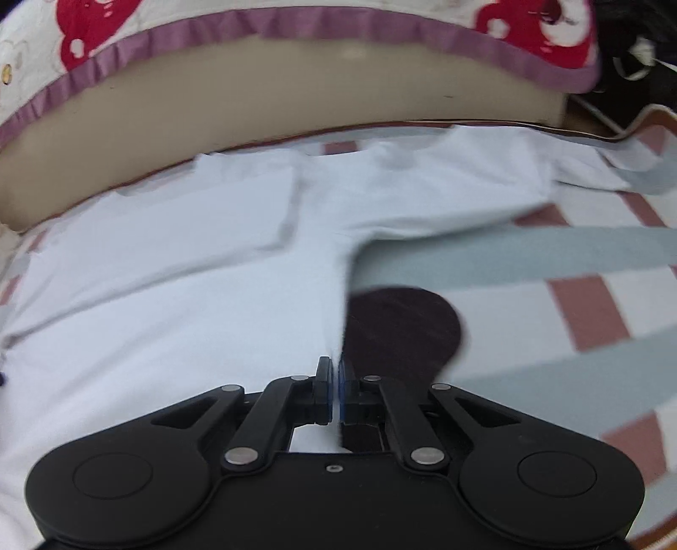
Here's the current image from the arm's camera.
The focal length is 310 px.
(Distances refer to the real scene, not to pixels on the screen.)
The distance separating the spot at (x=284, y=103) and the spot at (x=102, y=97) is roughly 30.2 cm.
The depth of the spot at (x=226, y=419) is 7.4 cm.
Along the camera's viewing axis, the spot at (x=203, y=100) is 37.3 cm out.
